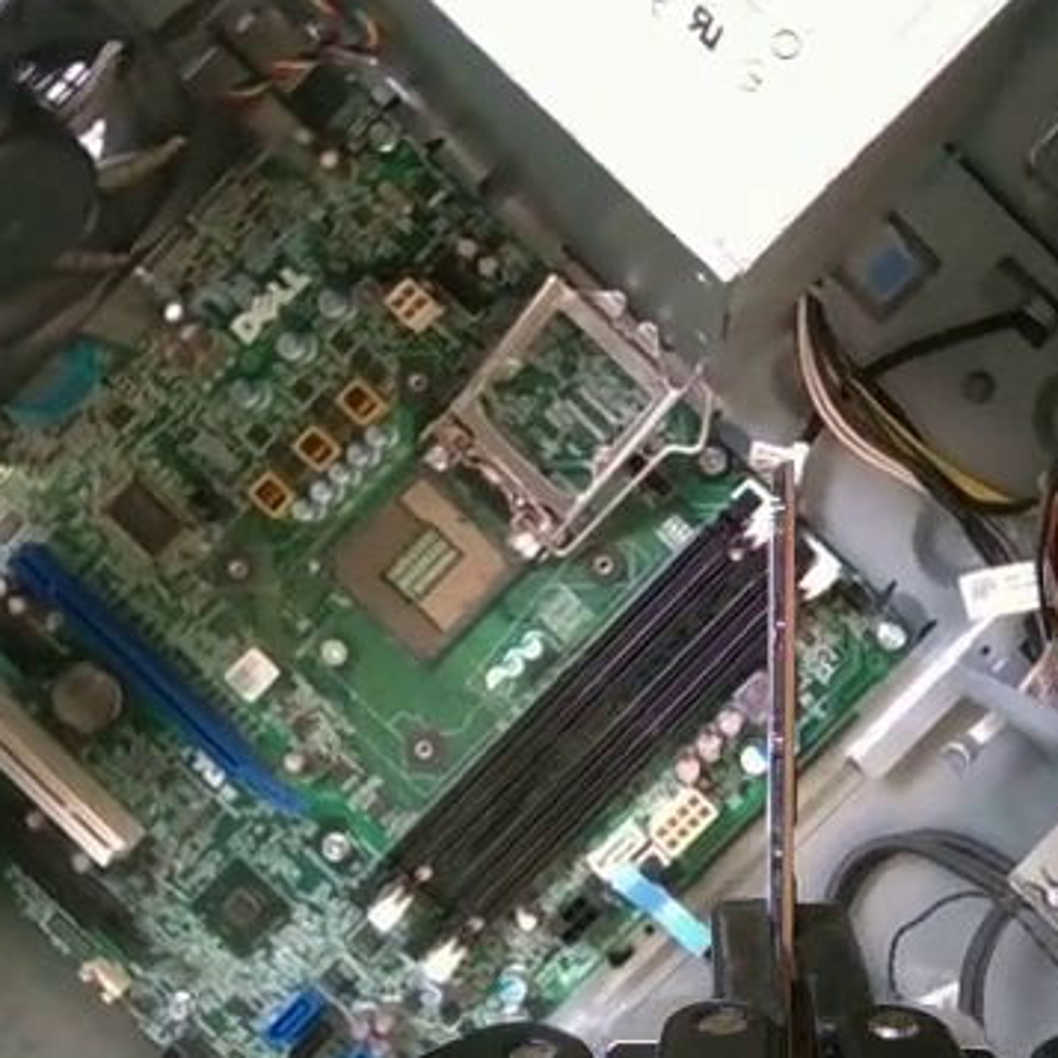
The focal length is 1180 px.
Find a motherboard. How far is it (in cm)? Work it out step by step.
Position in the image: (321, 662)
Endpoints: (67, 953), (666, 350)
Size in the image = sqrt((666 - 67)^2 + (953 - 350)^2) = 850 px
True size: about 24.9 cm
Distance from the camera = focal length * true size / size in the image = 1180 * 24.9 / 850 = 34.6 cm
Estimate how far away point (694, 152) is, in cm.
19.3
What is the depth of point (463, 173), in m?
0.337
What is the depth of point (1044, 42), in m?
0.241
